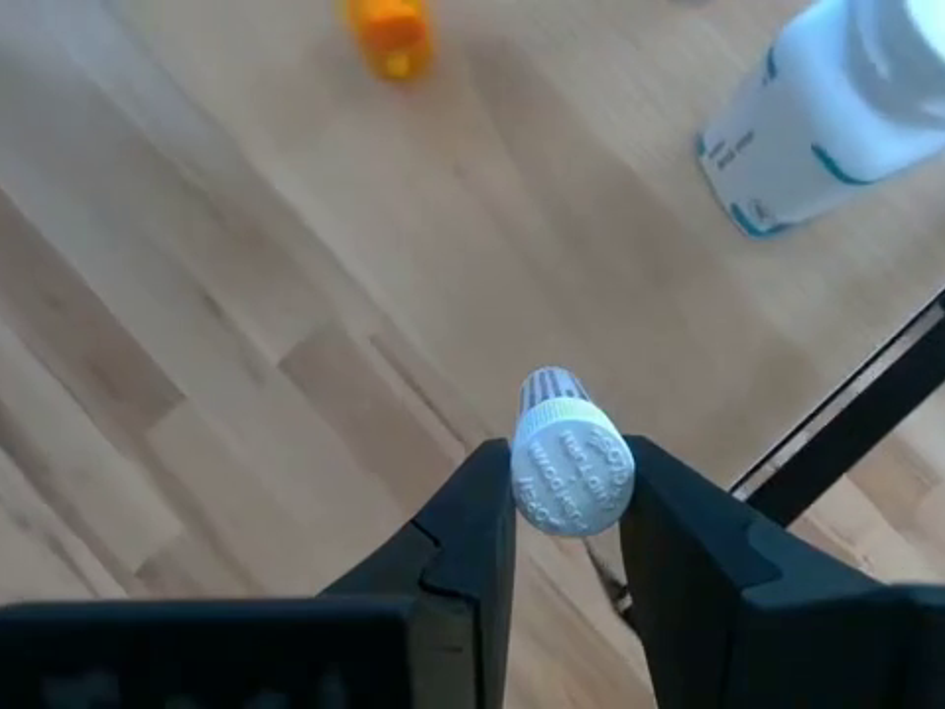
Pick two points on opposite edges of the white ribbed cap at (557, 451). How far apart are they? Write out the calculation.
Real size ≈ 1.7 cm
Edges: (512, 451), (630, 451)
Size in the image = 630 - 512 = 118 px
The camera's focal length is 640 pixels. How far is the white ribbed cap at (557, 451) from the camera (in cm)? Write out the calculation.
Depth = focal length * real size / size in the image = 640 * 1.7 / 118 = 9.2 cm
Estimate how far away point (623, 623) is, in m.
0.325
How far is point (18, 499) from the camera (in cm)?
31.9
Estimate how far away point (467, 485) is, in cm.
8.5
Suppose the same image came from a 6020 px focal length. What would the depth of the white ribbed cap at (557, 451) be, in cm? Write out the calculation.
Depth = focal length * real size / size in the image = 6020 * 1.7 / 118 = 86.7 cm
